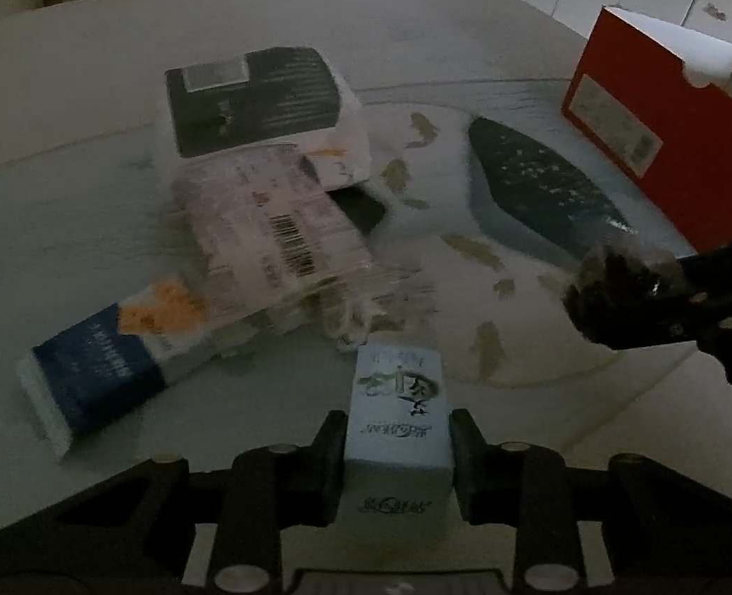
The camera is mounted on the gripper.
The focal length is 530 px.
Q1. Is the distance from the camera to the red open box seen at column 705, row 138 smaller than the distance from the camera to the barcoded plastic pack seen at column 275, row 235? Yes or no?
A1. No.

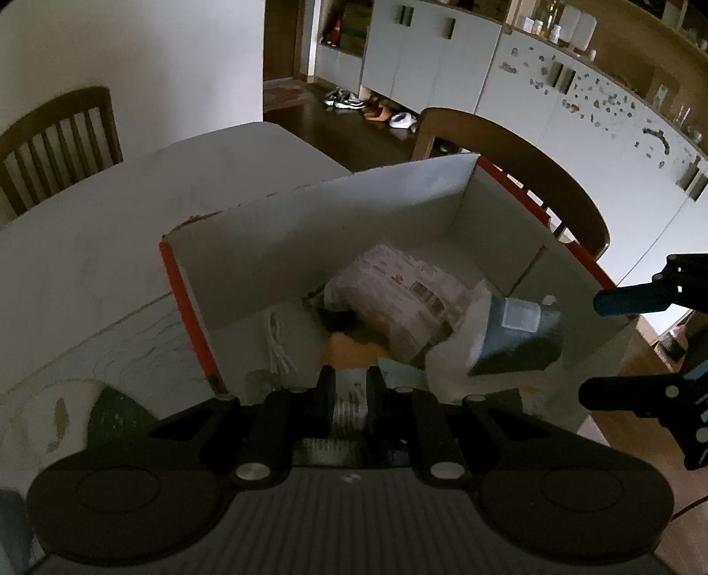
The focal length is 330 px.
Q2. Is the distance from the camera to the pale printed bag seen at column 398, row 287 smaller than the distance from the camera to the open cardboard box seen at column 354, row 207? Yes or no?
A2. Yes.

